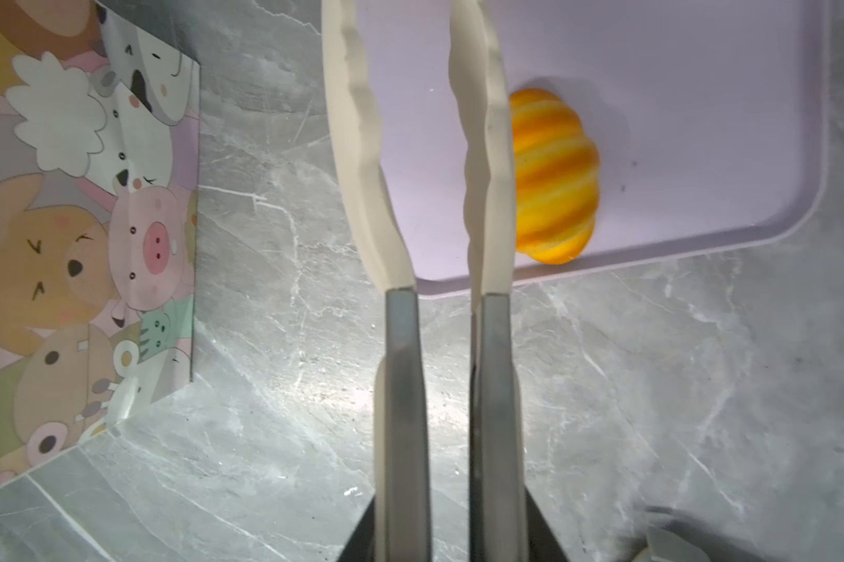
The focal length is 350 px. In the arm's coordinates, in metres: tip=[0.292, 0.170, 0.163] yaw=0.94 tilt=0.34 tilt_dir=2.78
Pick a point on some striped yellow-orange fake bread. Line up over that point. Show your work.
Striped yellow-orange fake bread: at (557, 159)
Spot straight below the gripper: (467, 347)
Gap right in the picture ≈ 0.047 m
Gap up in the picture ≈ 0.105 m
Picture right, in the arm's axes = (cos(yaw), sin(yaw)) = (cos(0.94), sin(0.94)) = (0.590, 0.808)
Picture up, in the arm's axes = (-sin(yaw), cos(yaw)) = (-0.808, 0.590)
Move = gap right × picture right + gap up × picture up = 0.047 × (0.590, 0.808) + 0.105 × (-0.808, 0.590) = (-0.057, 0.100) m
New position = tip + move = (0.292, 0.170) + (-0.057, 0.100) = (0.235, 0.270) m
Length of the move = √((-0.057)² + 0.100²) = 0.115 m
Lined up already (within 0.02 m)? 0.115 ≥ 0.02, so no
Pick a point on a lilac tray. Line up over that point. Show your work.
Lilac tray: at (692, 83)
Spot straight below the gripper: (467, 347)
Gap right in the picture ≈ 0.131 m
Gap up in the picture ≈ 0.154 m
Picture right, in the arm's axes = (cos(yaw), sin(yaw)) = (cos(0.94), sin(0.94)) = (0.590, 0.808)
Picture up, in the arm's axes = (-sin(yaw), cos(yaw)) = (-0.808, 0.590)
Move = gap right × picture right + gap up × picture up = 0.131 × (0.590, 0.808) + 0.154 × (-0.808, 0.590) = (-0.047, 0.197) m
New position = tip + move = (0.292, 0.170) + (-0.047, 0.197) = (0.245, 0.367) m
Length of the move = √((-0.047)² + 0.197²) = 0.203 m
Lined up already (within 0.02 m)? 0.203 ≥ 0.02, so no
